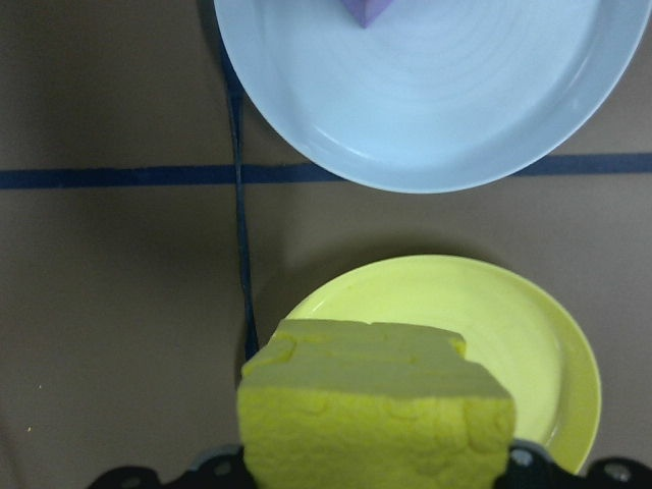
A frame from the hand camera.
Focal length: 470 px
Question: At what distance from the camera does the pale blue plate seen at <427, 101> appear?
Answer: 22.9 centimeters

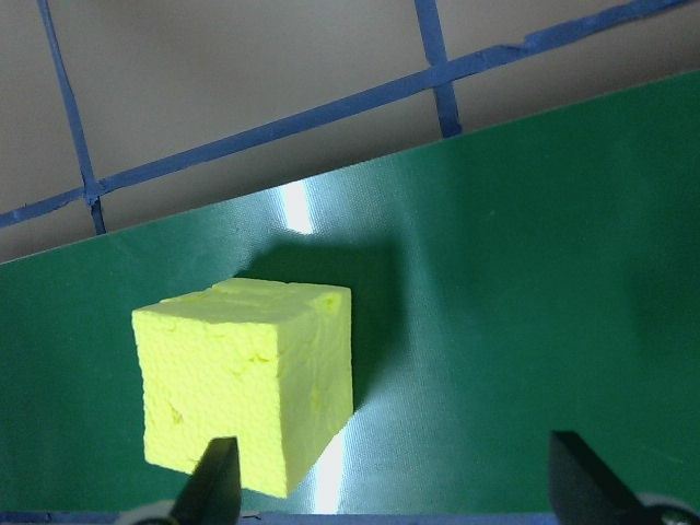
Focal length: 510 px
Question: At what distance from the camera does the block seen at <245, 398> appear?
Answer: 17.5 centimeters

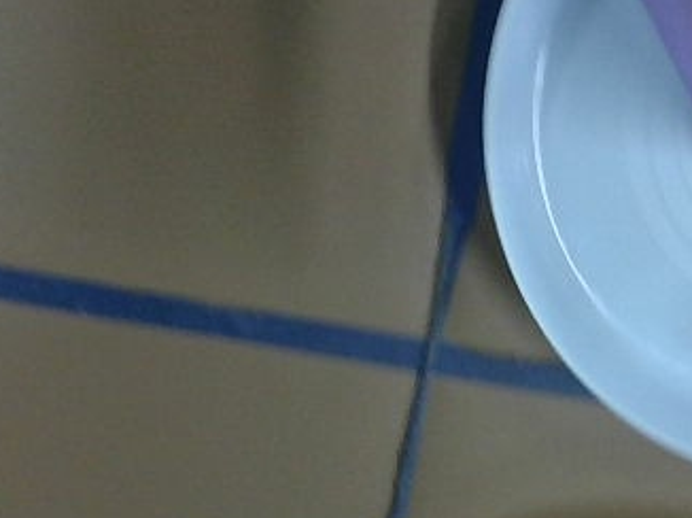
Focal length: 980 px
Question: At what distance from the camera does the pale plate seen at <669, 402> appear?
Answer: 25.7 centimeters

